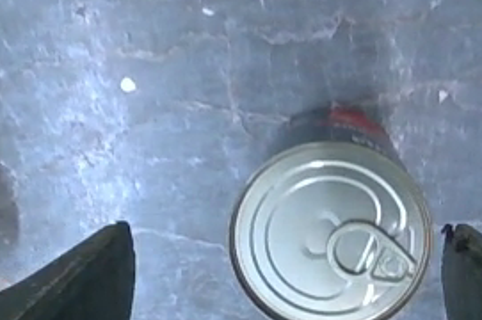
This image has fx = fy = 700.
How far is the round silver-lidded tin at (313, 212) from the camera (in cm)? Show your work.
True span: about 7.2 cm
Edges: (256, 174), (418, 284)
Apparent span = sqrt((418 - 256)^2 + (284 - 174)^2) = 196 px
Depth = focal length * true span / apparent span = 700 * 7.2 / 196 = 25.7 cm
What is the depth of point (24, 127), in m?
0.360
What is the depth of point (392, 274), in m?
0.256
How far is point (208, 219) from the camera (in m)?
0.365
